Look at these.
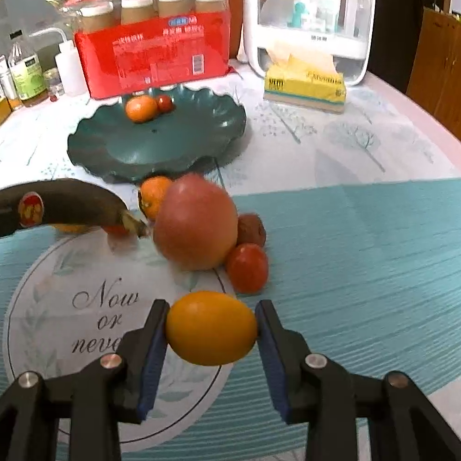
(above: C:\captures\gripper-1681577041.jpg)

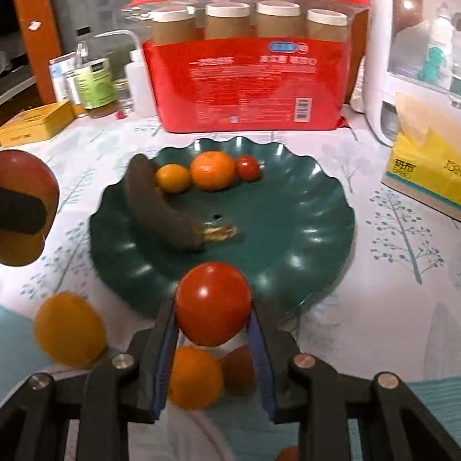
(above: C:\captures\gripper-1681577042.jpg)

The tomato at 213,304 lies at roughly 10 cm from the camera.
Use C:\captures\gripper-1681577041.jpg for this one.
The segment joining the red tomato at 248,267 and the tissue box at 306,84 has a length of 35 cm.
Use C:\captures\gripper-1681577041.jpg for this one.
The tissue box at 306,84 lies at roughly 39 cm from the camera.
